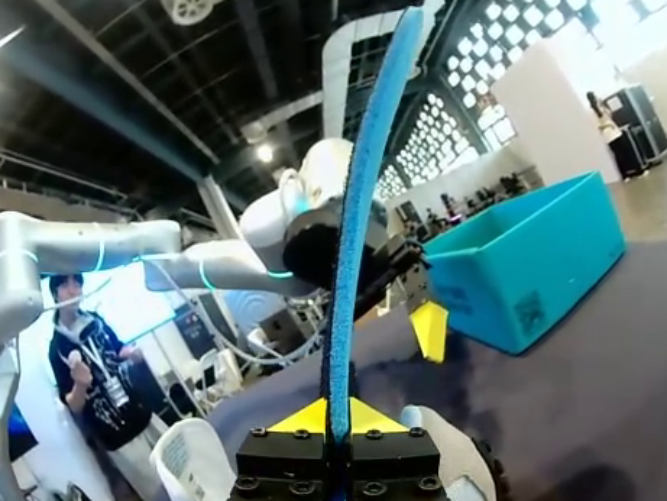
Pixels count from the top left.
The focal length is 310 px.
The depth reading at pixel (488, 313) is 0.340 meters.
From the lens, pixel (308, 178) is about 0.417 meters away.
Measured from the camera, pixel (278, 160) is 7.113 meters away.
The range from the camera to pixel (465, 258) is 0.338 meters.
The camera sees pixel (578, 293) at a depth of 0.311 meters.
